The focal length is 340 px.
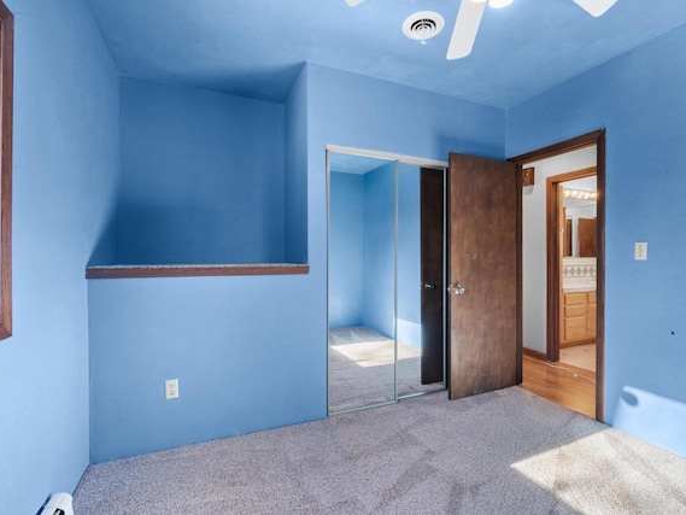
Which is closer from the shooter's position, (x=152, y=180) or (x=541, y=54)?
(x=541, y=54)

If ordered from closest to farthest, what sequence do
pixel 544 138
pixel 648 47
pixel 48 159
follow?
1. pixel 48 159
2. pixel 648 47
3. pixel 544 138

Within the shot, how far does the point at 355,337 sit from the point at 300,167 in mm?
1957

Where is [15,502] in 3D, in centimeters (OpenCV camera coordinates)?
(-110, 83, 121)

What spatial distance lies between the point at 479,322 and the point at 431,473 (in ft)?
4.47

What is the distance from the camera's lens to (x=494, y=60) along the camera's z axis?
229cm

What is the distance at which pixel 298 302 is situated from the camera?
236 cm

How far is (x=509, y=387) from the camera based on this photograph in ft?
9.54

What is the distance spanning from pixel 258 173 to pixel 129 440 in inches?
82.2

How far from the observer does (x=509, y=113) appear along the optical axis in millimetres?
3056

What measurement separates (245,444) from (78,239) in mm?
1462

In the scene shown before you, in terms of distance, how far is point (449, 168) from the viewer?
273 cm

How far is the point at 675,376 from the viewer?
190 cm

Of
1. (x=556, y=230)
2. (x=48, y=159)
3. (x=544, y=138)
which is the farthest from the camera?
(x=556, y=230)

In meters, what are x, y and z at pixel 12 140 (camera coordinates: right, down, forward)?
(-1.11, -0.39, 1.21)

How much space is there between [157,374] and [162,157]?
166 cm

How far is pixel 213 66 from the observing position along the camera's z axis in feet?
8.19

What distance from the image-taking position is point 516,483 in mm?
1665

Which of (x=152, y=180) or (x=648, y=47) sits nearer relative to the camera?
(x=648, y=47)

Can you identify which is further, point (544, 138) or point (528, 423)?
point (544, 138)

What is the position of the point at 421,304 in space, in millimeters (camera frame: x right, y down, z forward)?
(698, 414, 2987)

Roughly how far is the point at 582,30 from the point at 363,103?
55.4 inches

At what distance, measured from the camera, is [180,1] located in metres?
1.85
